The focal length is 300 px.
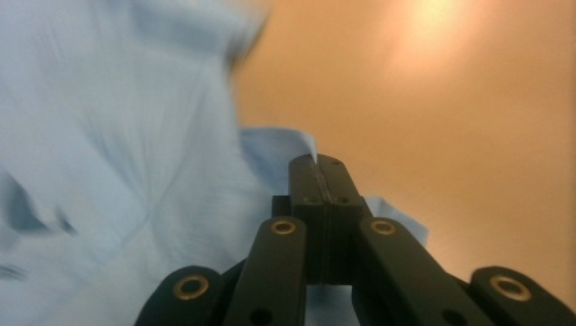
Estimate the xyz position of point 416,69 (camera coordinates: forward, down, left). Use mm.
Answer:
(205, -65, -90)

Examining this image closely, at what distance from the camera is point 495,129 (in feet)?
0.617

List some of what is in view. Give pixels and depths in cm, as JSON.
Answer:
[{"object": "shirt", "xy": [102, 136], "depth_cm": 17.8}]

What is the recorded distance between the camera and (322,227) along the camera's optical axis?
0.084 metres

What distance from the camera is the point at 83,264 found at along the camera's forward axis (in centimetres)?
14.7

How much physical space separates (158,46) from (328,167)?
0.500 ft

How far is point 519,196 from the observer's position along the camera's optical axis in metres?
0.169

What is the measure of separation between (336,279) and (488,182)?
0.449ft

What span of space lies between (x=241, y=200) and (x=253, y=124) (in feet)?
0.152

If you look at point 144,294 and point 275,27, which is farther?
point 275,27

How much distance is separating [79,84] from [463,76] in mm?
259

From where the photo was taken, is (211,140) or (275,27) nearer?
(211,140)

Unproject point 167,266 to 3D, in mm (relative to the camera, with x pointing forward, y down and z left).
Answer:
(146, 52, 59)

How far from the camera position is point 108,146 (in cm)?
17.7

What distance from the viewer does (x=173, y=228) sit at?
159 millimetres

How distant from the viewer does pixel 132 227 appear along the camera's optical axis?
0.529 ft

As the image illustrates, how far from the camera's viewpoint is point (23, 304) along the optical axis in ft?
0.419
